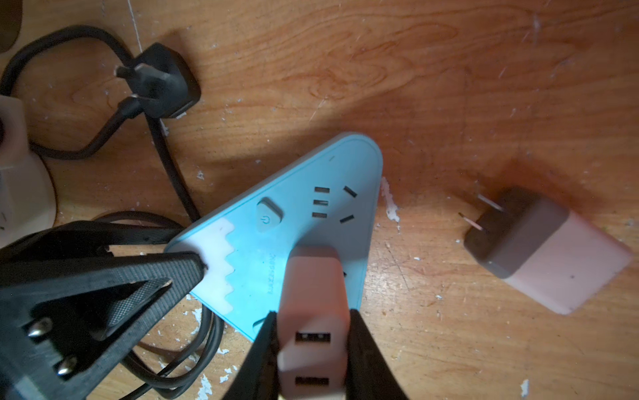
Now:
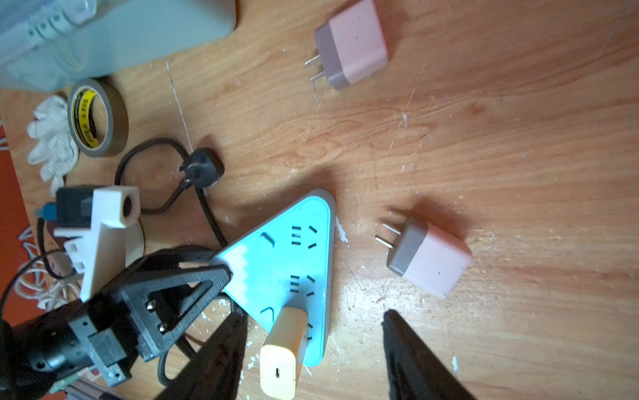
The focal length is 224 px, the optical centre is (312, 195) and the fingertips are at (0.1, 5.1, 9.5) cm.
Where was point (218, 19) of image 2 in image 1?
out of view
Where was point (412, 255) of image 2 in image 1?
[535, 248]
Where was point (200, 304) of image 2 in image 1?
[146, 318]
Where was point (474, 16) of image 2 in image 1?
out of view
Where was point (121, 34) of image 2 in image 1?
out of view
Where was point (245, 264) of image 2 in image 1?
[229, 250]
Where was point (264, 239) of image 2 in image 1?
[265, 209]
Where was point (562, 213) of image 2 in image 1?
out of view
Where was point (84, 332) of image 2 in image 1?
out of view
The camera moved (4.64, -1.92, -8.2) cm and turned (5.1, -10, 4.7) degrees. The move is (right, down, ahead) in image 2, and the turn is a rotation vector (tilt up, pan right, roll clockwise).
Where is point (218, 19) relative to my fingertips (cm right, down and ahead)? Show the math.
Match in image 1: out of view, so can't triangulate
Depth by eye ≈ 19.7 cm
Right of the camera ≈ -8.3 cm
Down from the camera ≈ -14.4 cm
Offset = (right, down, depth) − fingertips = (-8.3, -14.4, 19.7) − (0.1, 5.1, 9.5) = (-8.4, -19.5, 10.2) cm
If I closed now, would that point be between the fingertips? no
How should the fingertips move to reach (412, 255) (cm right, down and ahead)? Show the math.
Match in image 1: (535, 248)
Lens distortion: small
With the camera's turn undone = (535, 248) rotated by (-5.1, 10, -4.7) degrees = (644, 260)
Shift in x = 644 − 412 = 232 px
Pixels from centre = 644 − 312 = 332 px
Depth = (focal length × move right − pixels from centre × move ahead) / shift = (224 × 4.64 − 332 × (-8.2)) / 232 = (1039.36 − (-2722.4)) / 232 = 3761.76 / 232 = 16.2 cm
Right of the camera ≈ 7.3 cm
Down from the camera ≈ 4.1 cm
Offset = (right, down, depth) − fingertips = (7.3, 4.1, 16.2) − (0.1, 5.1, 9.5) = (7.2, -1.0, 6.7) cm
If I closed now, would that point be between the fingertips? no
